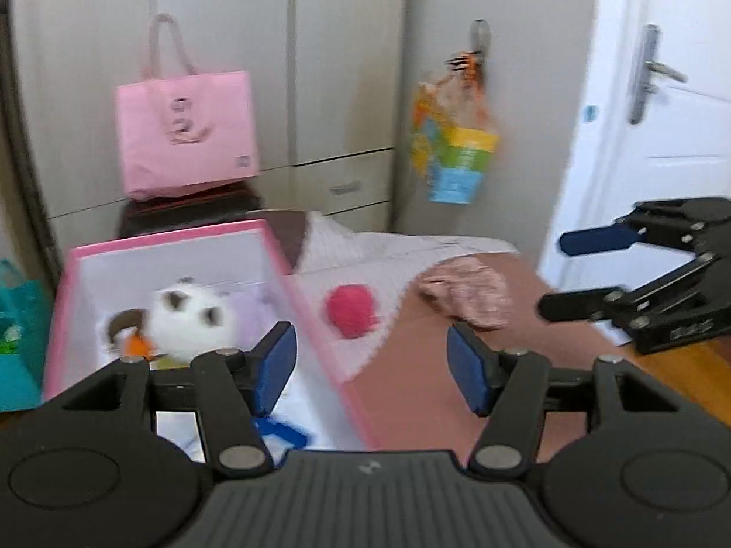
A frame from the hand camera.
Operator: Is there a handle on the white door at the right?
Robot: Yes, the white door at the right has a metal handle.
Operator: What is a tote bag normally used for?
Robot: Carrying things around
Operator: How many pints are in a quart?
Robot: 2 pints
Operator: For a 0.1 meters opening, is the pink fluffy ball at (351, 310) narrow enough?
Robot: yes
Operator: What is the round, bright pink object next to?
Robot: It is next to the white box with the pink rim.
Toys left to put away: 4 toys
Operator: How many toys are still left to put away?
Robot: 4 toys
